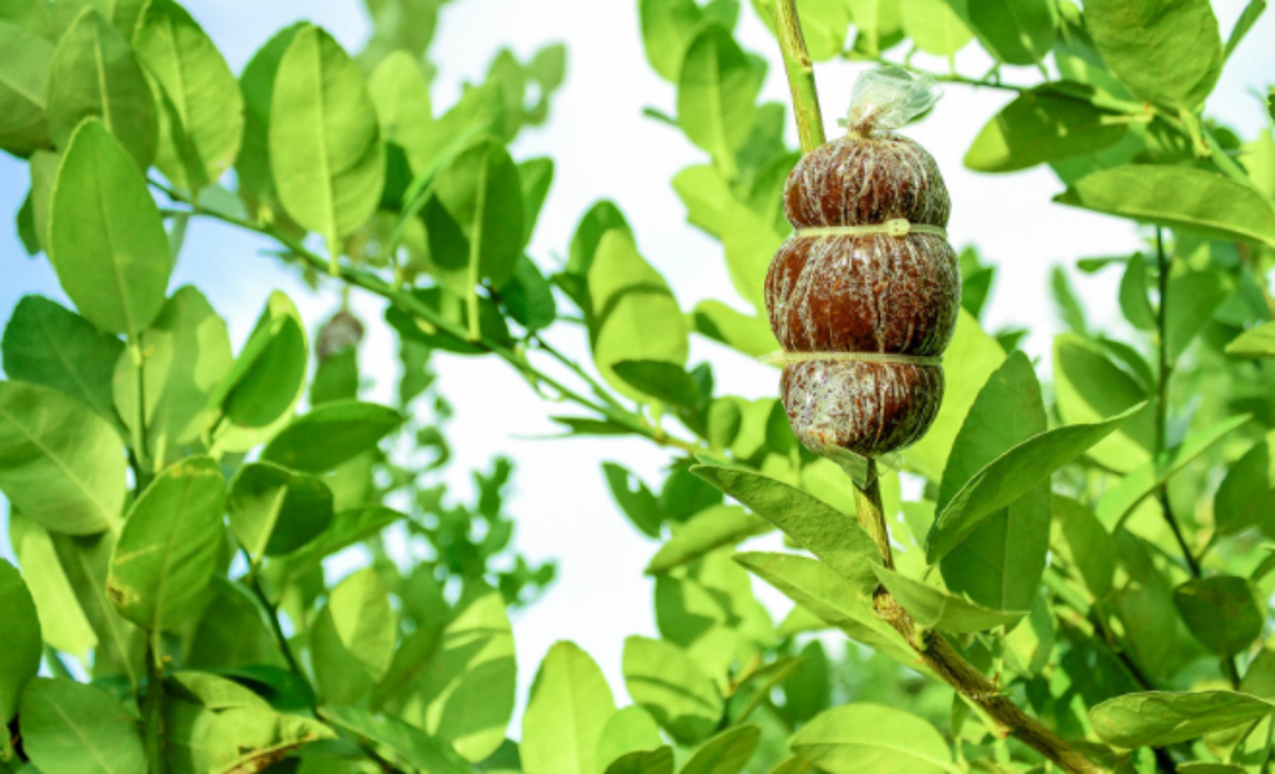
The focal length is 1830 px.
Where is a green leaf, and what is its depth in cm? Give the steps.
Position in the image: (1016, 525)
Edges: (993, 608), (1012, 353)
Size in the image = √((1012 − 993)² + (608 − 353)²) = 256 px
True size ≈ 8.9 cm
Distance = focal length × true size ÷ size in the image = 1830 × 8.9 ÷ 256 = 63.6 cm
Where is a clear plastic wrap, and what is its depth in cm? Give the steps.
Position in the image: (889, 99)
Edges: (846, 119), (937, 84)
Size in the image = √((937 − 846)² + (119 − 84)²) = 97 px
True size ≈ 3.1 cm
Distance = focal length × true size ÷ size in the image = 1830 × 3.1 ÷ 97 = 58.5 cm
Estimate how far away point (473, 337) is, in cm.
83.6
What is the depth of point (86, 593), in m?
0.761
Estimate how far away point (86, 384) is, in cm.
78.2
